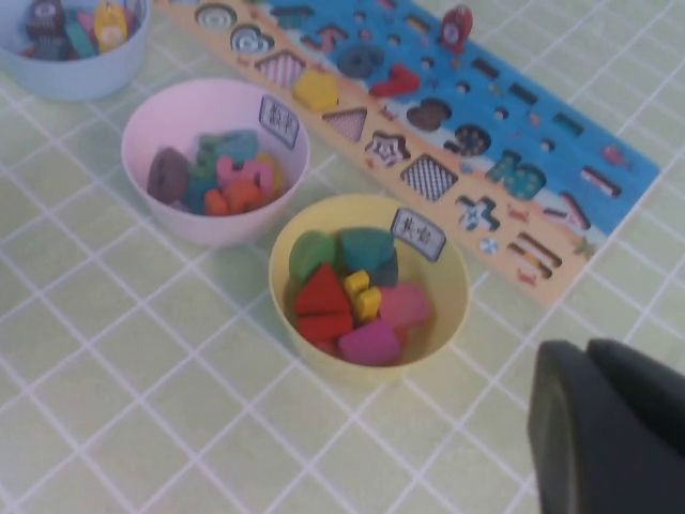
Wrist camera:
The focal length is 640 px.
> Camera distance of point 320,161? Reply in plain English.
Close to 487mm.
> whats closer to the camera point 671,311 or point 670,94
Reply in plain English.
I'd say point 671,311.
> Distance of point 467,404 from camera < 300mm? (Y/N)
N.
